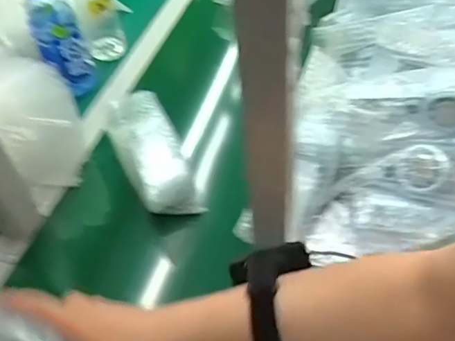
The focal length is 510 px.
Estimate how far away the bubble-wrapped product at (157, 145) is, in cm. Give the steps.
Endpoints: (125, 94), (177, 215)
Real size ≈ 18.5 cm
Apparent size = √((177 − 125)² + (215 − 94)²) = 132 px
Distance = focal length × real size / apparent size = 510 × 18.5 / 132 = 71.5 cm
